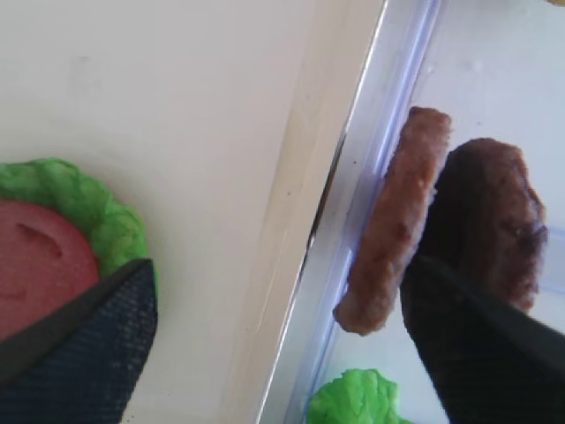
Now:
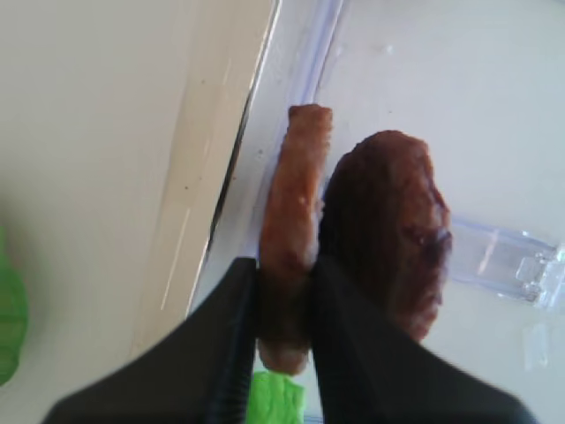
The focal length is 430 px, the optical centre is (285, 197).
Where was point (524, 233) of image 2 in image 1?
out of view
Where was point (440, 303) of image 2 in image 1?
[536, 292]
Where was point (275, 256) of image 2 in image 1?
[382, 241]
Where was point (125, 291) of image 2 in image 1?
[235, 285]
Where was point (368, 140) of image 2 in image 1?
[461, 147]
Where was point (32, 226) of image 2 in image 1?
[163, 225]
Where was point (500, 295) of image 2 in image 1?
out of view
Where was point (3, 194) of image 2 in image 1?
[143, 198]
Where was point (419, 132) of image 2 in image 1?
[511, 142]
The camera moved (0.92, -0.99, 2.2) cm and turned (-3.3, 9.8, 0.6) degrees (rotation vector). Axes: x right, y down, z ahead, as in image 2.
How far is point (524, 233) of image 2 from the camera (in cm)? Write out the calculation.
In image 1: out of view, so can't triangulate
Estimated depth ≈ 23.3 cm
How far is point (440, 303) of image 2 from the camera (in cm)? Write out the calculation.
In image 1: (536, 292)
Lens distortion: small
With the camera's turn undone = (536, 292) rotated by (3.3, -9.8, -0.6) degrees = (444, 258)
Parallax in y = 258 − 303 = -45 px
Pixels from centre = 258 − 197 = 61 px
Depth = (focal length × move down − pixels from centre × move ahead) / parallax = (430 × (-0.99) − 61 × 2.2) / (-45) = (-425.7 − 134.2) / (-45) = -559.9 / (-45) = 12.4 cm
